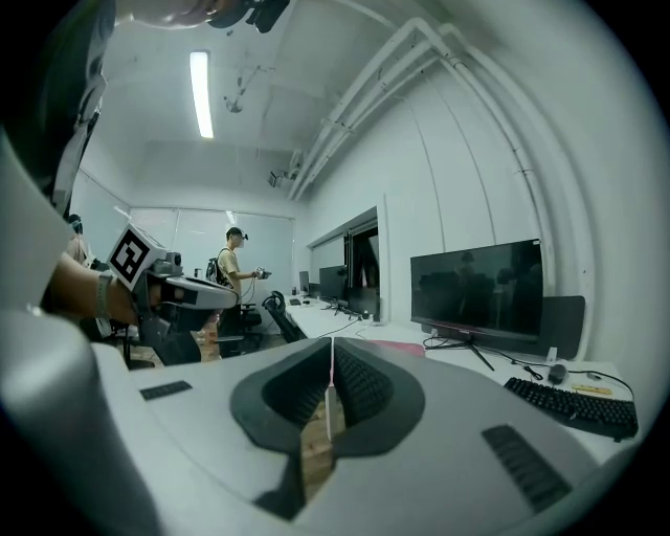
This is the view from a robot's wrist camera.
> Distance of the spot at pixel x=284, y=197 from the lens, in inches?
~126.5 inches
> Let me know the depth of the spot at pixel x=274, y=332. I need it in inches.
~113.9 inches
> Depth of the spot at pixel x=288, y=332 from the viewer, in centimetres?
~112.5 centimetres
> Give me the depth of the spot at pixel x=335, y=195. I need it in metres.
~2.241 metres
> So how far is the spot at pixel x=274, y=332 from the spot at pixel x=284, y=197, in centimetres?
~283.7 centimetres
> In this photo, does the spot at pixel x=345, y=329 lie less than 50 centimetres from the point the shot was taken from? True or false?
false
